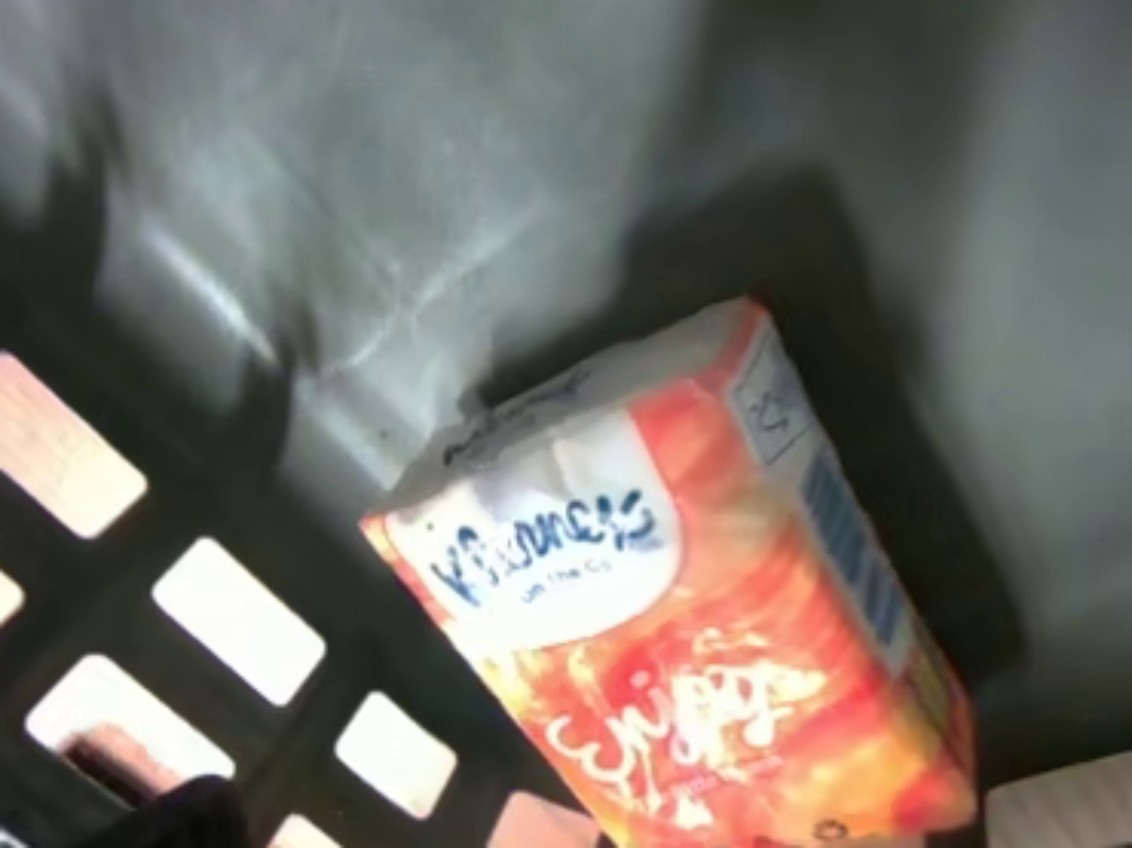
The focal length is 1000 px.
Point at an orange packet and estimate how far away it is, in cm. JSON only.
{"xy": [671, 619], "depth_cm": 11.9}
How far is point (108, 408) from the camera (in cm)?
14.0
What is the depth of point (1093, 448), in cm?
12.4
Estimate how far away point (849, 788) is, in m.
0.128
